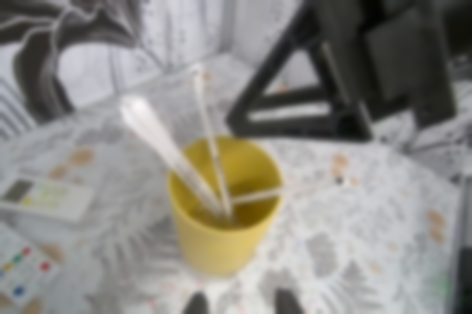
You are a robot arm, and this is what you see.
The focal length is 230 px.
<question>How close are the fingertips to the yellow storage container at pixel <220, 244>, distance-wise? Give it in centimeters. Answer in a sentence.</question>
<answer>The straight-line distance between the gripper tips and the yellow storage container at pixel <220, 244> is 11.6cm.</answer>
